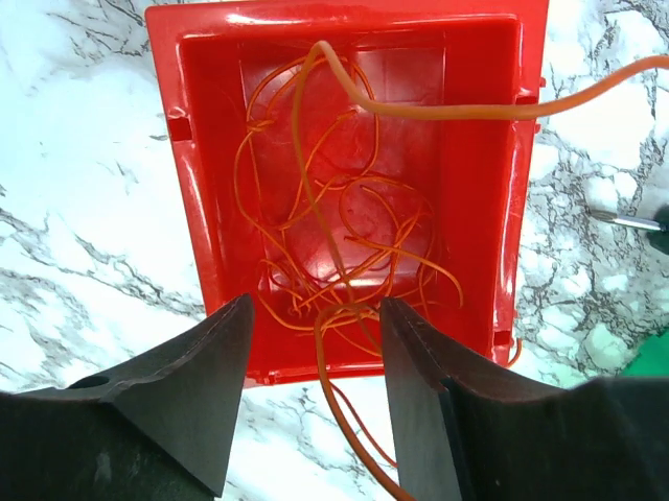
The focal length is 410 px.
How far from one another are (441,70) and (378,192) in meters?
0.066

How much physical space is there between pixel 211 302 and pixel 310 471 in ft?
0.678

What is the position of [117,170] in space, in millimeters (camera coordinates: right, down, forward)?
(-115, -44, 212)

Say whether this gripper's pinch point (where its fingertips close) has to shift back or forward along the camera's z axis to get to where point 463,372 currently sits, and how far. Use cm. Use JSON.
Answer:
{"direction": "back", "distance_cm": 6.9}

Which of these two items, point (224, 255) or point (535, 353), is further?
point (535, 353)

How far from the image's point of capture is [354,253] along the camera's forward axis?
0.232 meters

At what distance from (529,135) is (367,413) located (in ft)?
0.701

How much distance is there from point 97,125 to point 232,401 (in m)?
0.165

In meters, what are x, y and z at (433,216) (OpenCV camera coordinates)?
(0.052, -0.021, 0.223)

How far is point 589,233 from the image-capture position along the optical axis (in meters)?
0.233

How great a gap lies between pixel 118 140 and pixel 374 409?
0.226 metres

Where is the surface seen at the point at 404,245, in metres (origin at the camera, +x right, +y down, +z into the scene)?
(0.038, -0.005, 0.231)

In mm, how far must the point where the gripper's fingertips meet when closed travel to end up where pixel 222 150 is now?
71

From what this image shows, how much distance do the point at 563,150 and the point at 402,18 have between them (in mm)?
139

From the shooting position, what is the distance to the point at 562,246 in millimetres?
236

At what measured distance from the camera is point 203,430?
9.1cm

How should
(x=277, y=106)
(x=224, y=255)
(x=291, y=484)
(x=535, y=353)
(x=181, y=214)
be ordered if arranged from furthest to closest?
(x=291, y=484) → (x=535, y=353) → (x=181, y=214) → (x=277, y=106) → (x=224, y=255)

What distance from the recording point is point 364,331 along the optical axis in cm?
21.6

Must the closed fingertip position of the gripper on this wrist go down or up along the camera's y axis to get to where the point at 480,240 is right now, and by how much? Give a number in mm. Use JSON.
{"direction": "up", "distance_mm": 25}

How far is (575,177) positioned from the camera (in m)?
0.221

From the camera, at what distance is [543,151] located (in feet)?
0.704

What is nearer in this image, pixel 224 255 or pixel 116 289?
pixel 224 255

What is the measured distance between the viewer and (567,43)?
0.194m

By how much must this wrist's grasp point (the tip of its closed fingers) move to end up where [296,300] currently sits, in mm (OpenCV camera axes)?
(-17, 7, 85)

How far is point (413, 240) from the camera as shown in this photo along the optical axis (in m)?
0.230

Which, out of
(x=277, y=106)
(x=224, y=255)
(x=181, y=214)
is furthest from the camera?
(x=181, y=214)

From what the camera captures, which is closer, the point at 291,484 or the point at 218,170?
the point at 218,170
